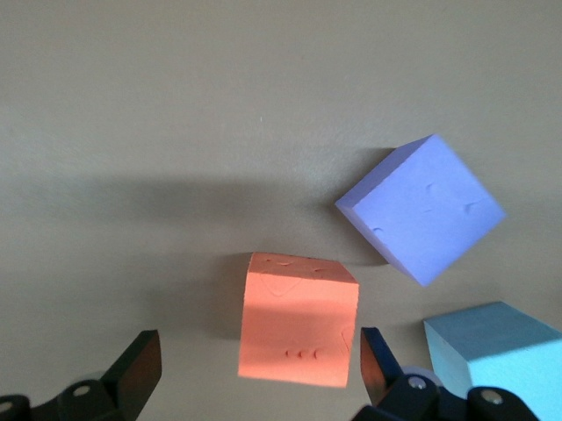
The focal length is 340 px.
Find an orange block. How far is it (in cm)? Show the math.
Pixel: (299, 298)
Edge pixels: (243, 313), (354, 326)
Span in the image = sqrt((354 - 243)**2 + (326 - 313)**2) = 112 px
Real span ~ 5.9 cm
Depth = focal length * real span / span in the image = 340 * 5.9 / 112 = 17.9 cm
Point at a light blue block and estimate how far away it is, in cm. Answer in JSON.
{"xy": [422, 210], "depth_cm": 18.0}
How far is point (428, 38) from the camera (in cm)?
22.4
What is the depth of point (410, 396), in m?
0.098
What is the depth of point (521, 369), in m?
0.177
